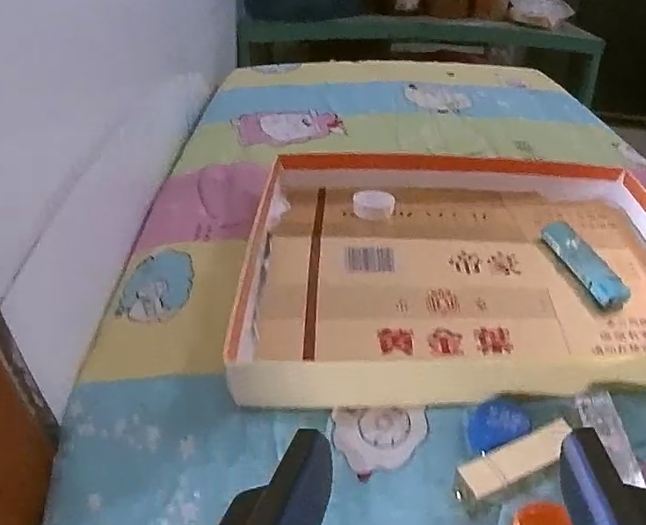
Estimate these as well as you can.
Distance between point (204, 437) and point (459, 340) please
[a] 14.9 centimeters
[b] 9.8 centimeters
a
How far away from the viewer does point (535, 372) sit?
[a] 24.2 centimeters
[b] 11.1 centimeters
a
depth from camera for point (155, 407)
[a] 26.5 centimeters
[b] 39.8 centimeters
a
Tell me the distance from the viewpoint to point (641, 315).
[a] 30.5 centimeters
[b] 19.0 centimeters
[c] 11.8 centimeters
a
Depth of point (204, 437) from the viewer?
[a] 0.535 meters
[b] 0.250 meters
b
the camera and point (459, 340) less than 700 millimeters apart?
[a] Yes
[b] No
a
